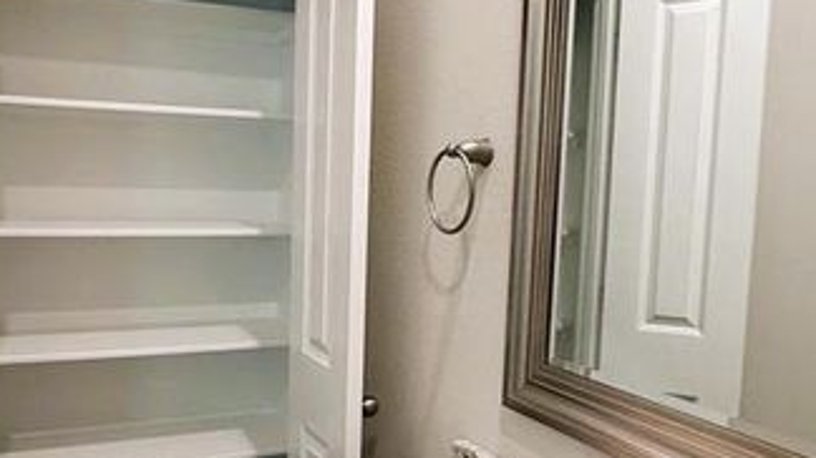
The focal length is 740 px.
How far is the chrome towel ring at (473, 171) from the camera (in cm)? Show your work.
Edge pixels: (482, 137), (444, 236)
Physical span ≈ 19.6 cm
Span in pixels = √((482 - 444)² + (236 - 137)²) = 106 px
Distance from the camera = focal length · physical span / span in pixels = 740 · 19.6 / 106 = 136.8 cm
